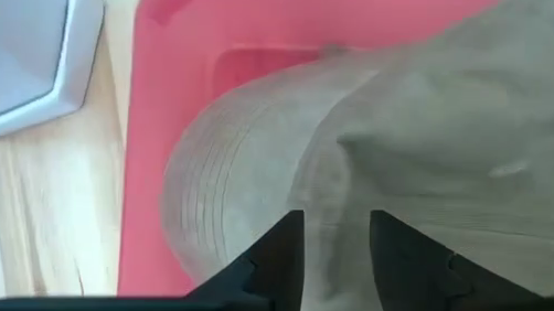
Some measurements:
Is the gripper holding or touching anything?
The gripper's fingers are open and don't appear to be holding anything, though it's hard to tell whether they touch the fabric below them.
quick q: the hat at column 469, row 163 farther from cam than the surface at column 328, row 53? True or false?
False.
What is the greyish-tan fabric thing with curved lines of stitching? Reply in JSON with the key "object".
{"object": "cap"}
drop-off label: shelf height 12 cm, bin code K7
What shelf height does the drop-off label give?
The label gives a shelf height of 12 cm.
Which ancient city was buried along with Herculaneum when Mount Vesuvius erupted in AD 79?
Pompeii
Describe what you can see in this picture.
A greyish-tan fabric item that looks like a cap, with curved rows of stitching, lies over a pink plastic surface. Two dark gripper fingers reach in from the bottom edge. On the left there is a light wooden surface with part of a pale object in the upper corner.
